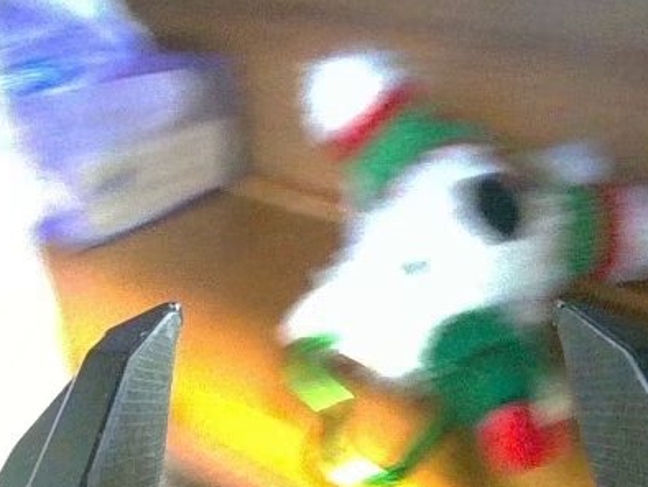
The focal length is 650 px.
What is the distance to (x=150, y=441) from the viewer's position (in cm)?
9.2

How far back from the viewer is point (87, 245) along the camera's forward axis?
343 mm

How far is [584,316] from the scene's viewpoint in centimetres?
10.6

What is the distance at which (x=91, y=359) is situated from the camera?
0.091 meters

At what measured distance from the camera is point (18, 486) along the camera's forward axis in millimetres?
70

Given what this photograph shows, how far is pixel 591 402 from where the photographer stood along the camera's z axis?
102 millimetres

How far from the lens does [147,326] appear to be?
102mm

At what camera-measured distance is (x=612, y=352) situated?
94mm

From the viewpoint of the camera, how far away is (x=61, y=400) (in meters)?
0.083
